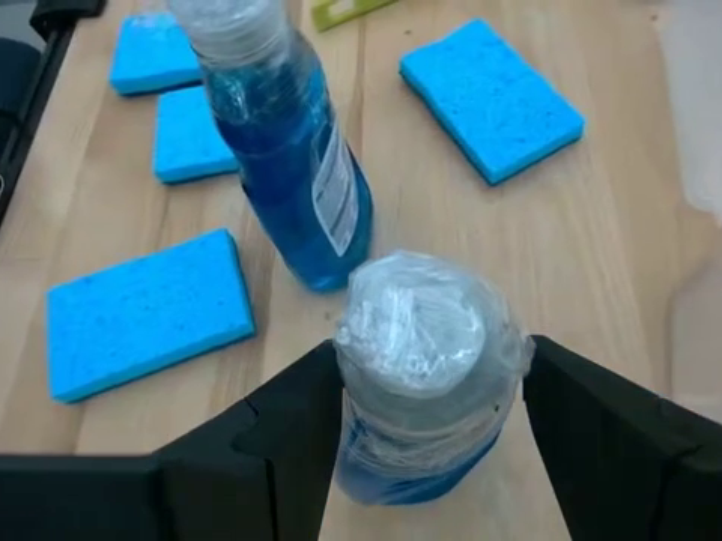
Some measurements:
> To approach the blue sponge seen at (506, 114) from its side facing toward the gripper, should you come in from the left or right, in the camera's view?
left
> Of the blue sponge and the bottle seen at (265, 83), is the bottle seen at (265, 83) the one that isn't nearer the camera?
no
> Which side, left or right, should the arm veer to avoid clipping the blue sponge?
left
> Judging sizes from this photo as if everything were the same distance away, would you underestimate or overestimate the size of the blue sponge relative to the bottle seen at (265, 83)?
underestimate
